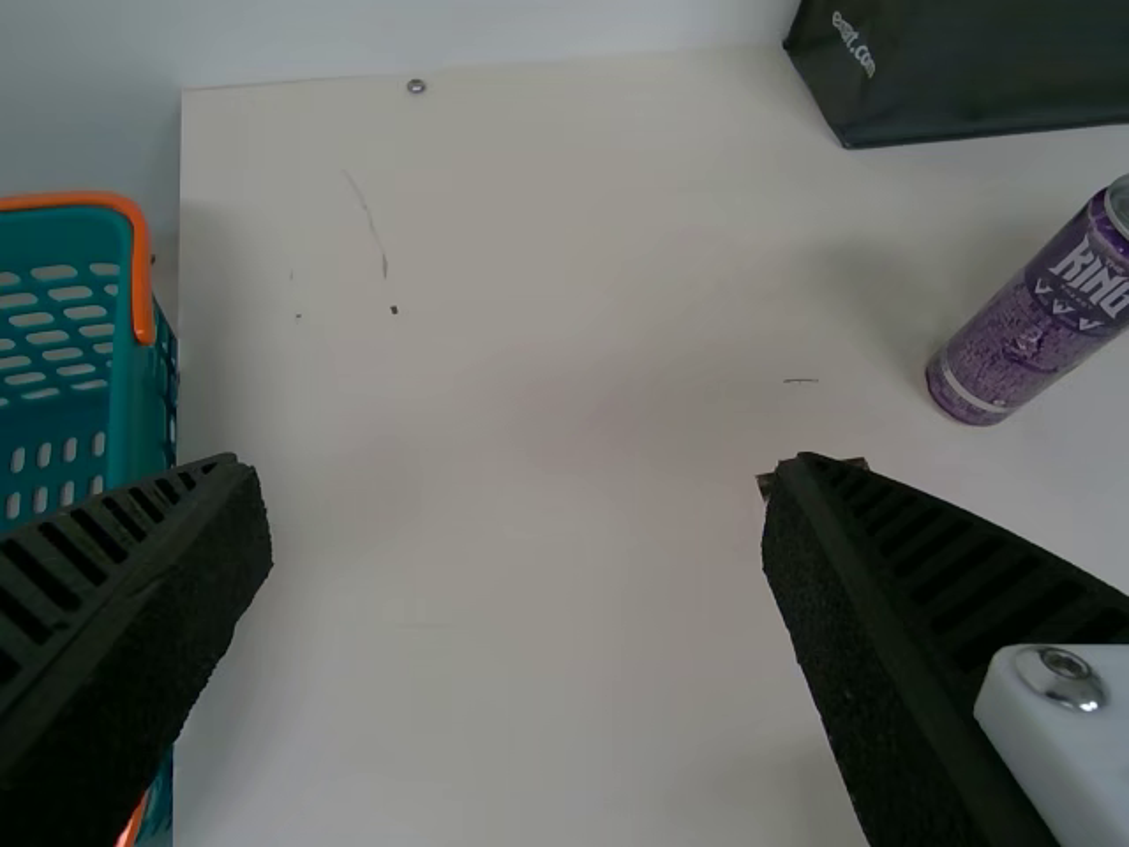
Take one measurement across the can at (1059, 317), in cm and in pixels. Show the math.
Physical size ≈ 5.3 cm
Edges: (1016, 274), (1093, 351)
Size in pixels = √((1093 - 1016)² + (351 - 274)²) = 109 px
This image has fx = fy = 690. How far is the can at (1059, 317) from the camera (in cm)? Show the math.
Depth = focal length × physical size / size in pixels = 690 × 5.3 / 109 = 33.6 cm
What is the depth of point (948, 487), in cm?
40.1
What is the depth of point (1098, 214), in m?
0.304
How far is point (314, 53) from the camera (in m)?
0.496
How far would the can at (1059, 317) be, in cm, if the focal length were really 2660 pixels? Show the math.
Depth = focal length × physical size / size in pixels = 2660 × 5.3 / 109 = 129.3 cm
